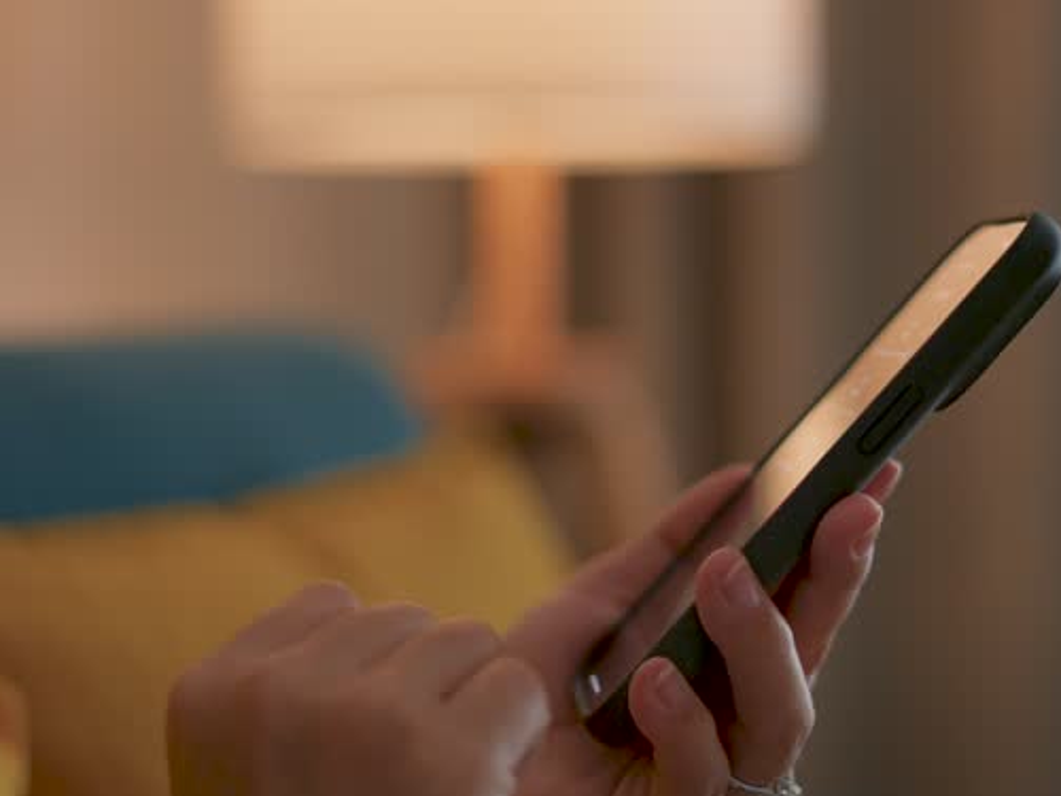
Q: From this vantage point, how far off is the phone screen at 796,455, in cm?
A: 68.7 centimeters
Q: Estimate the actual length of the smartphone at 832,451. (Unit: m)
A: 0.144 meters
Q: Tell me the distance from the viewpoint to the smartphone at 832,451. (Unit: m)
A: 0.633 meters
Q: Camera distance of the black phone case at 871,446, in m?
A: 0.627 meters
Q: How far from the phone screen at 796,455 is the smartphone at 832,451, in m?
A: 0.054 meters
